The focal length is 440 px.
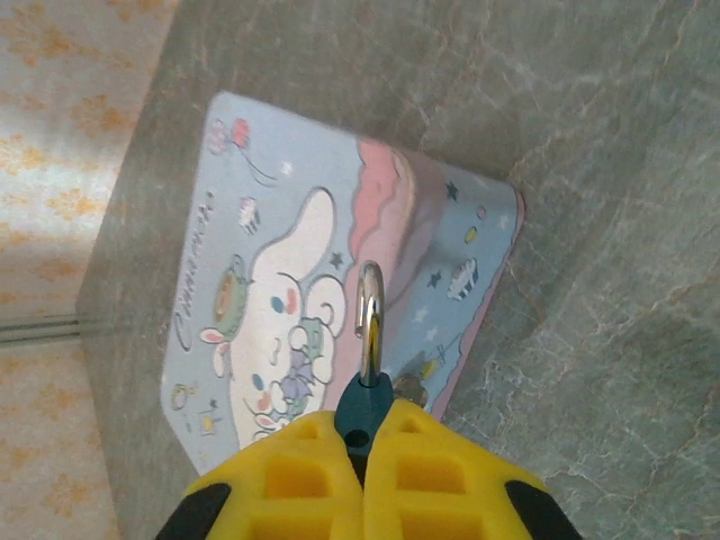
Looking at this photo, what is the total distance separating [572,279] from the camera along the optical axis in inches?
6.35

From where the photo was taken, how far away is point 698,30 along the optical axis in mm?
134

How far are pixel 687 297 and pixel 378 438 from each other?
118 mm

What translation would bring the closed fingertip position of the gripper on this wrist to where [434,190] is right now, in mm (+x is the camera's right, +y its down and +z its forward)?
(20, -57, 34)

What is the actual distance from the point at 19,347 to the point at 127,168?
41.1cm

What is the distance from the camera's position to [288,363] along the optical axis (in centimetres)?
15.9

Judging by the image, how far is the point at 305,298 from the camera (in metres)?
0.152

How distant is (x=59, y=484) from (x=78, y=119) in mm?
510

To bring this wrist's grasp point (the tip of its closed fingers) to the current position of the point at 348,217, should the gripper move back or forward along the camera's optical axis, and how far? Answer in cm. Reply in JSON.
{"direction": "forward", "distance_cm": 4.3}

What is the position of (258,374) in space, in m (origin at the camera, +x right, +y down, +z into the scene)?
(-0.042, 0.043, 0.174)

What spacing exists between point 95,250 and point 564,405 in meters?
0.629

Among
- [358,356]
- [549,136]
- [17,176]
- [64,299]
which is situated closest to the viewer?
[358,356]

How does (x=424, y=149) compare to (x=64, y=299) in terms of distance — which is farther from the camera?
(x=64, y=299)

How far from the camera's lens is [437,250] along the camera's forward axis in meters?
0.138

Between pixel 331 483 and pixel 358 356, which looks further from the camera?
pixel 358 356

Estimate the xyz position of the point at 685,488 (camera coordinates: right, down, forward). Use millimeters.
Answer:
(102, 70, 138)

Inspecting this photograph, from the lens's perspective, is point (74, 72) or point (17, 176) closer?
point (74, 72)

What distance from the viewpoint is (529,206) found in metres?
0.172

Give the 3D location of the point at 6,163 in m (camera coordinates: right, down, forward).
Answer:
(-0.386, -0.111, 0.470)

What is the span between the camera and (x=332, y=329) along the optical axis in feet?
0.467

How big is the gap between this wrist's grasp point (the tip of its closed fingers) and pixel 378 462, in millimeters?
25

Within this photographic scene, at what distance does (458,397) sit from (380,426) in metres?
0.124

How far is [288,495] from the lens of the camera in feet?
0.237

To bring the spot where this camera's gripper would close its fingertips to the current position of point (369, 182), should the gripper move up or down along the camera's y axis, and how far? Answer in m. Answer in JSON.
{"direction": "up", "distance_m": 0.060}

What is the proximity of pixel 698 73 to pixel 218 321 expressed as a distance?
0.197 m

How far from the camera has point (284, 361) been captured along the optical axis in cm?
16.1

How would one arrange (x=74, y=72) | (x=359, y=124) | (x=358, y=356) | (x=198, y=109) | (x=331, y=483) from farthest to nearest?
(x=74, y=72) > (x=198, y=109) > (x=359, y=124) > (x=358, y=356) > (x=331, y=483)
